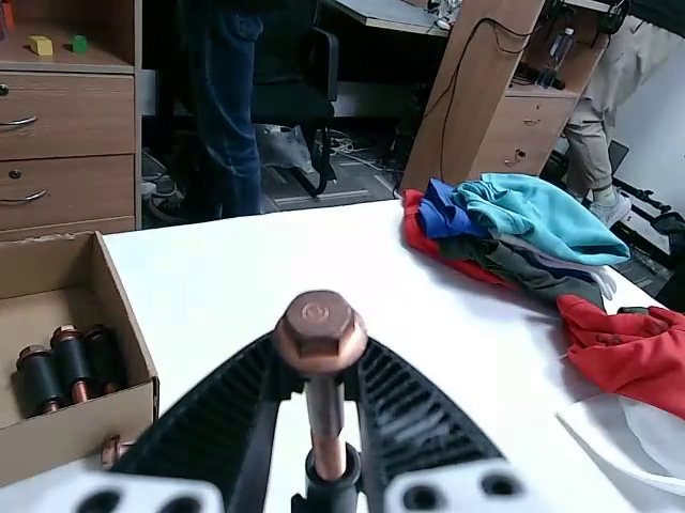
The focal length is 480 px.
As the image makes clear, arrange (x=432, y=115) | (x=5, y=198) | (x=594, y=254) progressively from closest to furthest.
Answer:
(x=594, y=254)
(x=5, y=198)
(x=432, y=115)

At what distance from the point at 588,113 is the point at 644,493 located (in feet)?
7.529

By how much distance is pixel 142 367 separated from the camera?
0.295 m

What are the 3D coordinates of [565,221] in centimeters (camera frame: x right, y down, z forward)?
(25.9, -4.2, 56.4)

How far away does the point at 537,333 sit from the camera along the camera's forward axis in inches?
19.25

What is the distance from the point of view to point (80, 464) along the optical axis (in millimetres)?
287

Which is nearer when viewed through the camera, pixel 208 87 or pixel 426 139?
pixel 208 87

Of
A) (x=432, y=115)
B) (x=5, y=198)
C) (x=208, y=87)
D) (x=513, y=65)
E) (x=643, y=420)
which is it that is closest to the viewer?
(x=643, y=420)

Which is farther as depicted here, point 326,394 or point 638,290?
point 638,290

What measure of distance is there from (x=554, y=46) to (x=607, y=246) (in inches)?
81.02

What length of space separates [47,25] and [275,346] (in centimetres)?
138.6

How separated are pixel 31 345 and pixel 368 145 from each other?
112.60 inches

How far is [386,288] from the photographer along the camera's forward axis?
495mm

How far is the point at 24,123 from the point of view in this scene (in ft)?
3.327

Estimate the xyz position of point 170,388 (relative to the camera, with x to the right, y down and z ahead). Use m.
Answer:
(-0.122, 0.093, 0.343)

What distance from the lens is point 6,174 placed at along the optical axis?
106.3 centimetres

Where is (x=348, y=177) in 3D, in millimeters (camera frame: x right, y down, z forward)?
(29, -433, 2615)

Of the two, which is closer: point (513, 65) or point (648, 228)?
point (513, 65)

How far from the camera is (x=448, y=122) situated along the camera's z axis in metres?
2.210

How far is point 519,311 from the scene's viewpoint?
0.512 m

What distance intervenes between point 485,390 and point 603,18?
2283mm

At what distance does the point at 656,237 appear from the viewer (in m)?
2.467

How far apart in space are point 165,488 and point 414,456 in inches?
1.60
